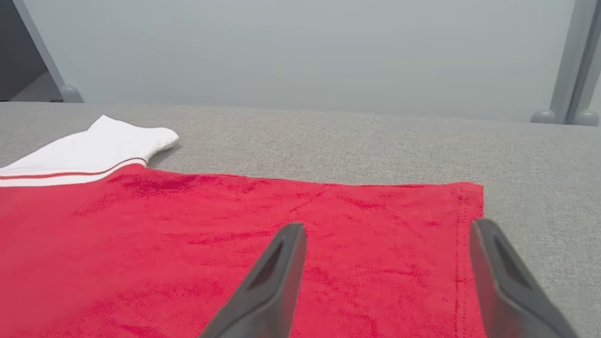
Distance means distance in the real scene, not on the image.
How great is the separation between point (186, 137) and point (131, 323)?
8.67 inches

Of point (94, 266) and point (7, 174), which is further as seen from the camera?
point (7, 174)

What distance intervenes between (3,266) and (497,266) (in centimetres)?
31.7

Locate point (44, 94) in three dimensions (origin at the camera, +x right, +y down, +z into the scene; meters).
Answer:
(-0.888, -0.259, 1.643)

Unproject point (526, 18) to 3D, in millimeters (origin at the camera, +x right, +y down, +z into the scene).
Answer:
(332, -226, 569)

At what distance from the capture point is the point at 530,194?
0.282 meters

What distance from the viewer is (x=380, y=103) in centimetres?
73.1

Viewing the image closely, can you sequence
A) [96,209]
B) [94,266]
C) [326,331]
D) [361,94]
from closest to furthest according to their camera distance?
[326,331] → [94,266] → [96,209] → [361,94]

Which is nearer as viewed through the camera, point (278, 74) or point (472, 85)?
point (472, 85)

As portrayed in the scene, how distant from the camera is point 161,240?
28.9 centimetres

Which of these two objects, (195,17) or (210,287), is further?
(195,17)

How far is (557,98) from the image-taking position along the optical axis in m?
0.615

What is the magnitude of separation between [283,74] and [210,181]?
46.9 cm

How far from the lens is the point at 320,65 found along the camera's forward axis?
2.398 ft

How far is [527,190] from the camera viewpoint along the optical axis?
0.286m

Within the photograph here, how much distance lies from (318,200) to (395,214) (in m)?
0.057

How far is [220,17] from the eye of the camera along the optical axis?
2.444 ft

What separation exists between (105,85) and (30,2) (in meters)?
0.181

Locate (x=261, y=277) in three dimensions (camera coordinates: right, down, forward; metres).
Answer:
(-0.008, 0.024, 0.091)

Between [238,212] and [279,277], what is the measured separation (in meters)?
0.216

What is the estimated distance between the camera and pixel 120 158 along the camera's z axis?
38.4 centimetres

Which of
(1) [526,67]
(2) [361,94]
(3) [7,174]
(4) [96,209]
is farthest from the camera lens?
(2) [361,94]

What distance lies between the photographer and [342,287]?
235 mm
